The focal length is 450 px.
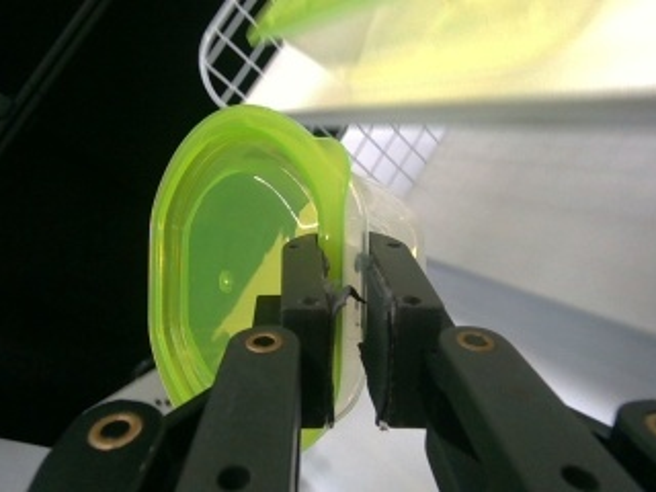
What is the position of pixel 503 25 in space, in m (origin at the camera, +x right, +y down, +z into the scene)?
(0.057, -0.072, 0.149)

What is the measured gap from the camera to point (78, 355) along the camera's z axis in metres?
1.14

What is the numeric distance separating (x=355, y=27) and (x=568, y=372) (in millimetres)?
239

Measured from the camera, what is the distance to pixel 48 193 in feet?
3.33

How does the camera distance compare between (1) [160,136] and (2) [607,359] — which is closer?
(2) [607,359]

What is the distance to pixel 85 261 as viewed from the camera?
109.5 centimetres

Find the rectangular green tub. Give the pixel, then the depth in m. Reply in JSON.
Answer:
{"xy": [423, 31], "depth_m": 0.174}

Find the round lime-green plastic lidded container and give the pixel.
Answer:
[253, 267]

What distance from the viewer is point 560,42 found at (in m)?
0.14

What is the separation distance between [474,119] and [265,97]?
0.19 meters

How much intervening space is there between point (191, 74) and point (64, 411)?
95.4cm

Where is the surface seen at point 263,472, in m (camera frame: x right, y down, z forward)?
(-0.007, 0.024, 0.048)

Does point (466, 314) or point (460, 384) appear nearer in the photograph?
point (460, 384)

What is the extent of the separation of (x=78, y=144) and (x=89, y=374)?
1.983 ft

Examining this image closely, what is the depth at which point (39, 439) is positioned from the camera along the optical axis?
1.14 metres

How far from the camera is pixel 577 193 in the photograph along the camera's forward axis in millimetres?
323

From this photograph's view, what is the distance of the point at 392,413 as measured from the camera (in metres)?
0.08

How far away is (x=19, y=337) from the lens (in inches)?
41.67

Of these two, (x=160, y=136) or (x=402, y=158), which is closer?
(x=402, y=158)
